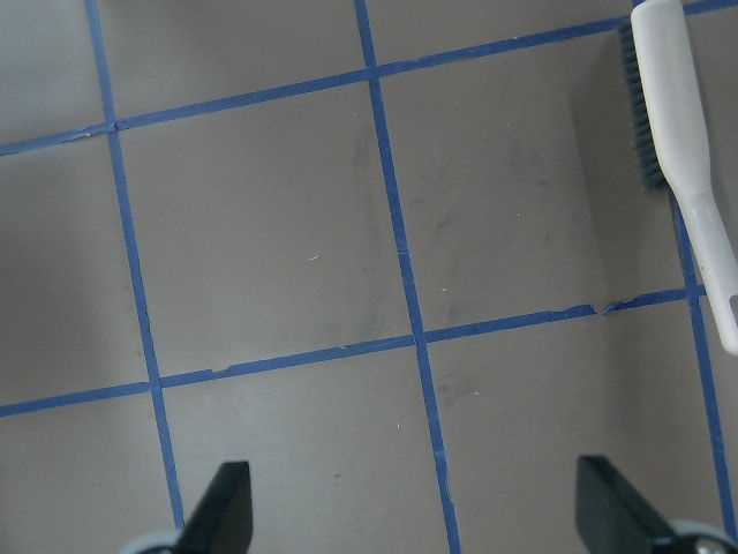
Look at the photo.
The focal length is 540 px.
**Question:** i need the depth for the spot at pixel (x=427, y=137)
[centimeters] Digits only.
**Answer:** 47.0

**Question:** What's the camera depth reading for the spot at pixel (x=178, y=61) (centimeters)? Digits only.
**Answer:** 48.1

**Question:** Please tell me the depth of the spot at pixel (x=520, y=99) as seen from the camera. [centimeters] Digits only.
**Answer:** 46.4

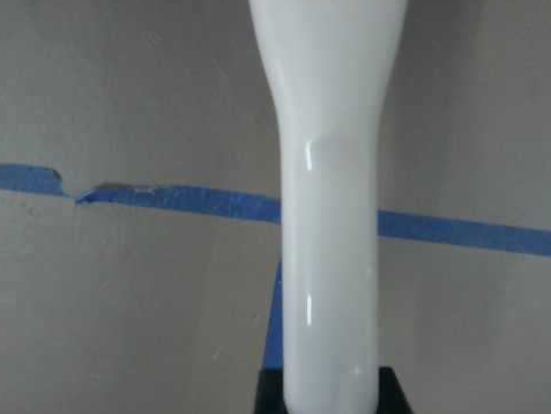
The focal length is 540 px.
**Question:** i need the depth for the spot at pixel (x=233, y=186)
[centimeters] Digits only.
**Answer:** 19.0

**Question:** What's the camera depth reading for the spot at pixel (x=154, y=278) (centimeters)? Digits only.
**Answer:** 20.2

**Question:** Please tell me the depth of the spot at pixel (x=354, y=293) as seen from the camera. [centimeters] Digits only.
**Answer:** 12.2

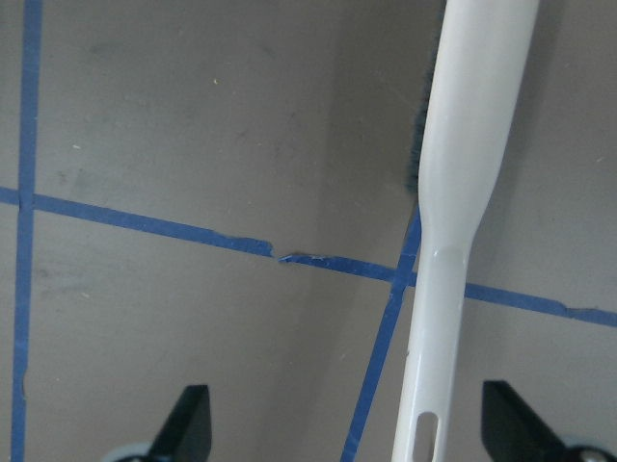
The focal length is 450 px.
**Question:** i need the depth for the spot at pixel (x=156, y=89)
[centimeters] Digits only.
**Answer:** 25.5

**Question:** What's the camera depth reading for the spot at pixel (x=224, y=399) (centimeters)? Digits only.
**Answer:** 31.4

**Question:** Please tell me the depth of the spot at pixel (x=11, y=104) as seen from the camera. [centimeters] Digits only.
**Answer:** 25.9

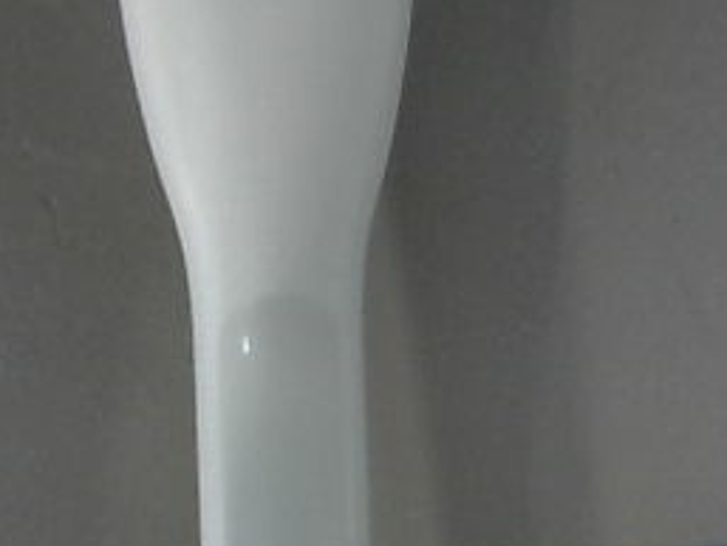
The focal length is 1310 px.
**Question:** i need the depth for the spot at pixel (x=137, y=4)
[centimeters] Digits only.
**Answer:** 17.0

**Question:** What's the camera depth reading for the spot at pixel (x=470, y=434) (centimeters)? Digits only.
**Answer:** 24.6

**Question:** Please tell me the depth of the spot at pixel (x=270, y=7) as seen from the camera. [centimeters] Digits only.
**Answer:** 16.8

